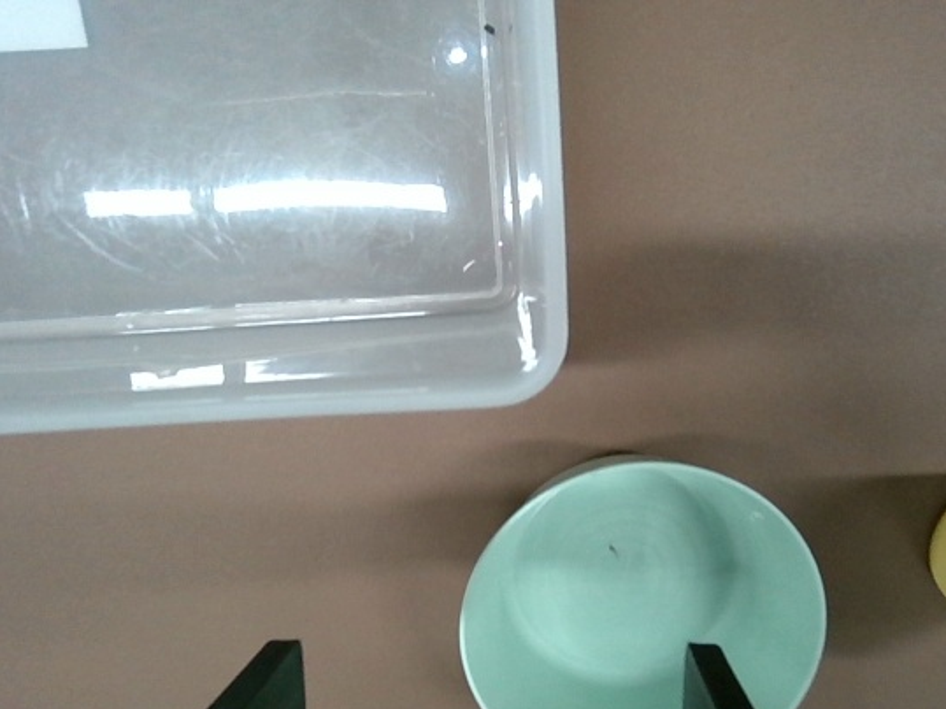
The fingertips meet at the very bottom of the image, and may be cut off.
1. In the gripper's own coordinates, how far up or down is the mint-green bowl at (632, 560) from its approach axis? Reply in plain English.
0.3 centimeters up in the wrist view.
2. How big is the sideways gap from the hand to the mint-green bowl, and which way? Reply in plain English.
Around 4.7 centimeters to the right.
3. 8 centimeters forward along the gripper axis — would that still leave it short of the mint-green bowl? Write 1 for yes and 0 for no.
1
